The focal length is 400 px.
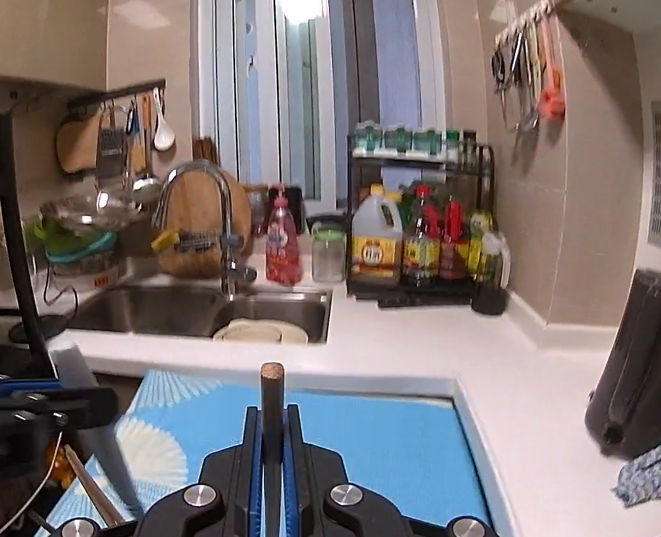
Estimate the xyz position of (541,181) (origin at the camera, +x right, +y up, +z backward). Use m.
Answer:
(0.465, 0.202, -0.765)

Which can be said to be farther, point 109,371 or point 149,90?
point 149,90

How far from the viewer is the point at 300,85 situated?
120.3cm

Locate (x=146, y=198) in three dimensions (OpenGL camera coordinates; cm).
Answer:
(-55.1, 22.8, -110.3)

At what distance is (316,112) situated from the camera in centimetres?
120.7

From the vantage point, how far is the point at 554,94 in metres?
0.629

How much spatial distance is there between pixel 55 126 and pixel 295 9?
3.011 ft

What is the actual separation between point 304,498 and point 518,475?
451 mm

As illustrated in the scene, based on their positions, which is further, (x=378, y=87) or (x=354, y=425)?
(x=378, y=87)

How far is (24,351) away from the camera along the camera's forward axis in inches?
25.24

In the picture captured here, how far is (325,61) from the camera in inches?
45.53

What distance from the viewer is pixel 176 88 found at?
3.582 ft

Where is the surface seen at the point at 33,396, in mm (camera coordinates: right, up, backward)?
(-105, -43, -105)

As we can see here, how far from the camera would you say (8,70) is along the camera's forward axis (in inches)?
24.76

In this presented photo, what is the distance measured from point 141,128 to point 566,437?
1.336m

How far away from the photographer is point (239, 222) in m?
1.097

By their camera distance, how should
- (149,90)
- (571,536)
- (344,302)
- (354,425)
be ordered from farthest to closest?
(149,90)
(344,302)
(354,425)
(571,536)

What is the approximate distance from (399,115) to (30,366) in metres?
1.214

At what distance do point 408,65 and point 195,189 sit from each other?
77.8cm

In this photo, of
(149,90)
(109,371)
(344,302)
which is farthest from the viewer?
(149,90)

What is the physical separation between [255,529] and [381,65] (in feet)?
4.300

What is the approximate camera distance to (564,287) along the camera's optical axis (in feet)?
2.321

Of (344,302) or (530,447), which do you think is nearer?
(530,447)
